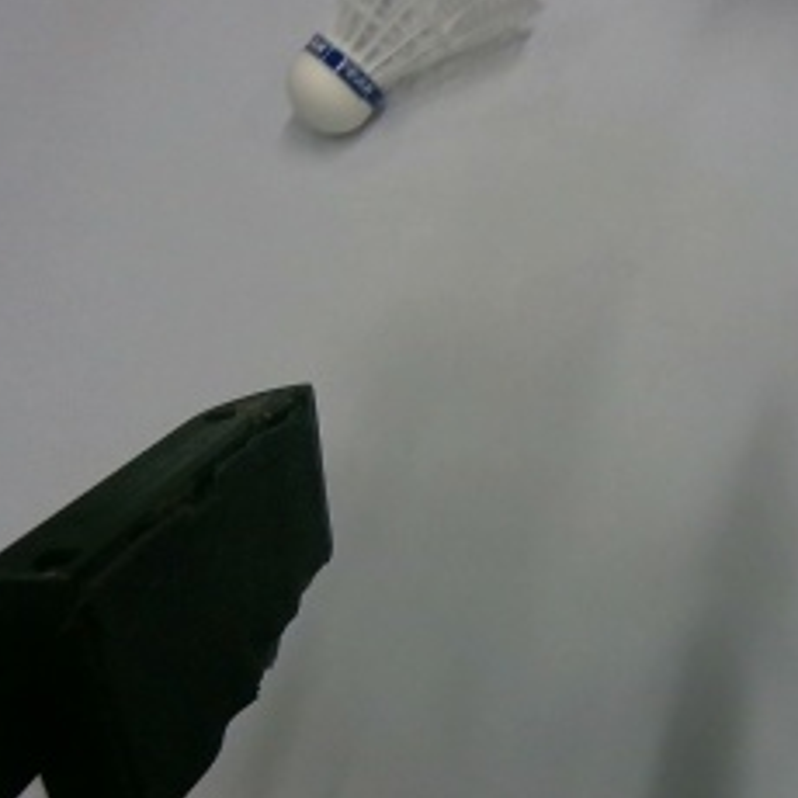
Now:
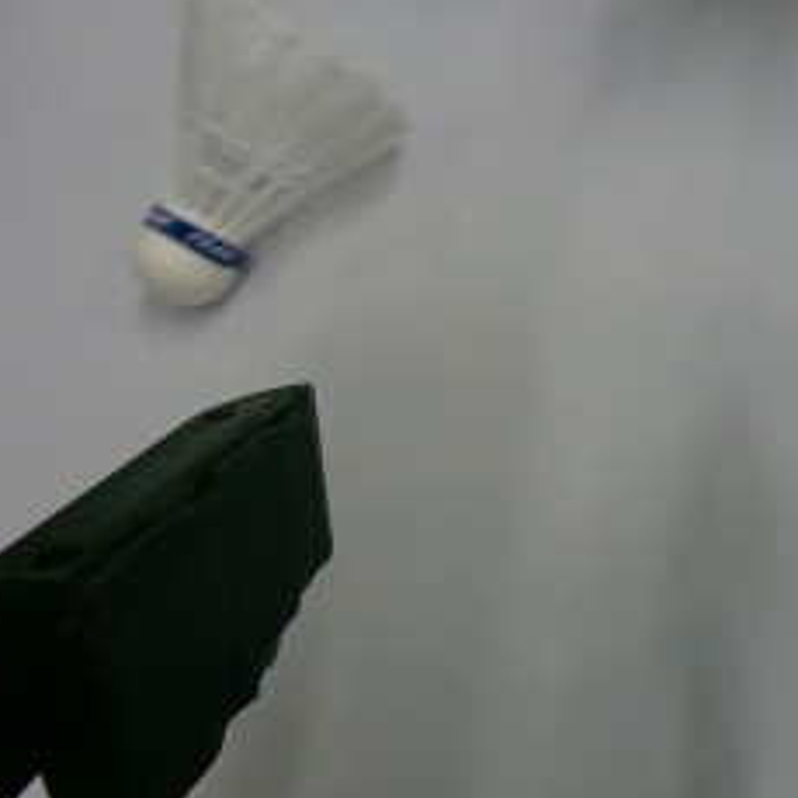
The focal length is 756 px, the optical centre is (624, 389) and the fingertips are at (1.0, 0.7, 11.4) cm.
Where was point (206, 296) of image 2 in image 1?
[344, 126]
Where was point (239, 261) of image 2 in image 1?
[376, 99]
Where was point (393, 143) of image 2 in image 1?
[526, 24]
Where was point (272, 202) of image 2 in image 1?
[413, 52]
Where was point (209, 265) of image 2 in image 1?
[352, 96]
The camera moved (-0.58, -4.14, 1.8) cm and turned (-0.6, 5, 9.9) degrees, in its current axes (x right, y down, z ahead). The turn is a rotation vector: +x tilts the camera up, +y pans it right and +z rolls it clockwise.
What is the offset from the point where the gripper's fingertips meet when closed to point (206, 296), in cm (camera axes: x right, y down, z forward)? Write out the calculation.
Same point in image 1: (344, 126)
Lens distortion: small
Without the rotation = (344, 126) rotated by (0.6, -5, -9.9) degrees = (221, 167)
Shift in y = 167 − 296 = -129 px
Pixels from centre = 167 − 389 = -222 px
Depth = (focal length × move down − pixels from centre × move ahead) / shift = (756 × (-4.14) − (-222) × 1.8) / (-129) = (-3129.84 − (-399.6)) / (-129) = -2730.24 / (-129) = 21.2 cm
Right of the camera = (x − centre x) × depth / focal length = (206 − 624) × 21.2 / 756 = -11.7 cm
Down from the camera = (y − centre y) × depth / focal length = (296 − 389) × 21.2 / 756 = -2.6 cm
Offset = (right, down, depth) − fingertips = (-11.7, -2.6, 21.2) − (1.0, 0.7, 11.4) = (-12.7, -3.3, 9.8) cm
Would the fingertips close on that exact spot? no
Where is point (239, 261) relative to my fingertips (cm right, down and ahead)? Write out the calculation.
Same point in image 1: (376, 99)
Lens distortion: small
Without the rotation = (376, 99) rotated by (0.6, -5, -9.9) degrees = (250, 134)
Shift in y = 134 − 261 = -127 px
Pixels from centre = 134 − 389 = -255 px
Depth = (focal length × move down − pixels from centre × move ahead) / shift = (756 × (-4.14) − (-255) × 1.8) / (-127) = (-3129.84 − (-459)) / (-127) = -2670.84 / (-127) = 21.0 cm
Right of the camera = (x − centre x) × depth / focal length = (239 − 624) × 21.0 / 756 = -10.7 cm
Down from the camera = (y − centre y) × depth / focal length = (261 − 389) × 21.0 / 756 = -3.6 cm
Offset = (right, down, depth) − fingertips = (-10.7, -3.6, 21.0) − (1.0, 0.7, 11.4) = (-11.7, -4.3, 9.6) cm
Would the fingertips close on that exact spot? no
